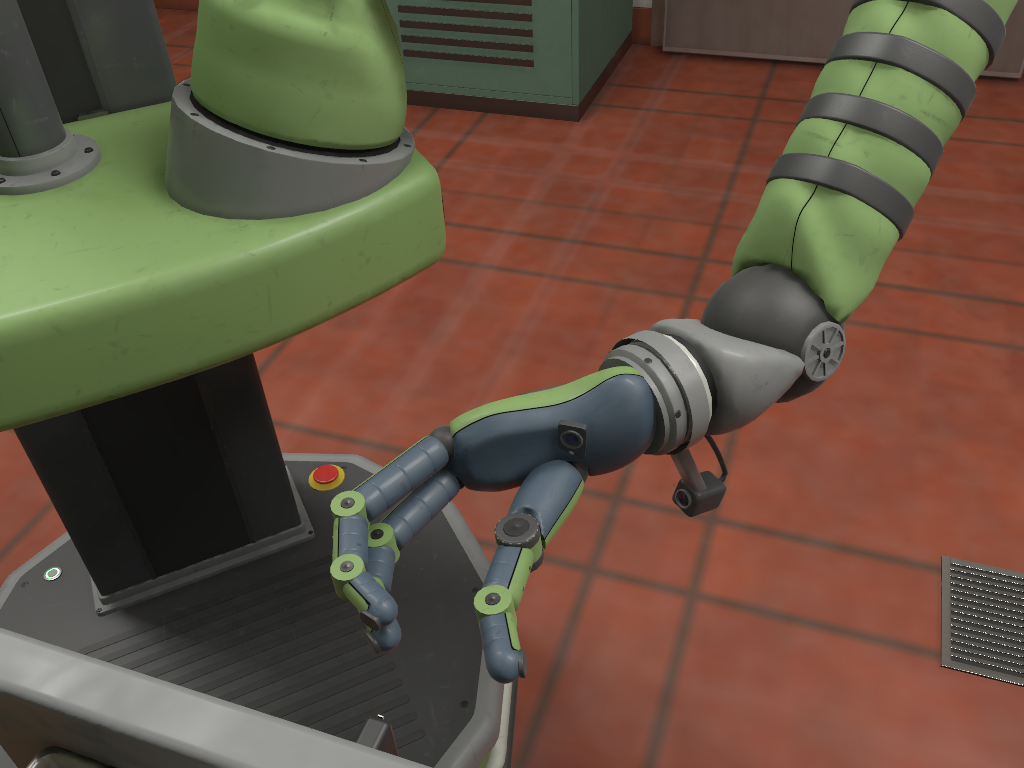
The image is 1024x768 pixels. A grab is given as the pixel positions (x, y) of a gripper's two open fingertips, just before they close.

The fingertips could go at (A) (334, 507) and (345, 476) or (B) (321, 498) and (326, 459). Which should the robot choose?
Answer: B

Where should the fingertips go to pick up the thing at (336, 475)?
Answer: [[300, 482], [351, 474]]

